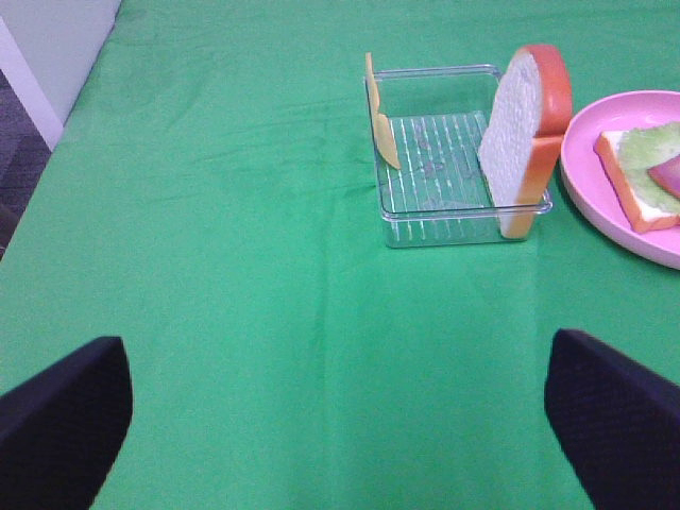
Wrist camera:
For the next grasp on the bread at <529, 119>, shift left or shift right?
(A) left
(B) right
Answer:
(B) right
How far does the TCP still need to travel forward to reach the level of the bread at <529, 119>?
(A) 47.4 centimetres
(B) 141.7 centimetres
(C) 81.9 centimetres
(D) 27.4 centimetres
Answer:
(D) 27.4 centimetres
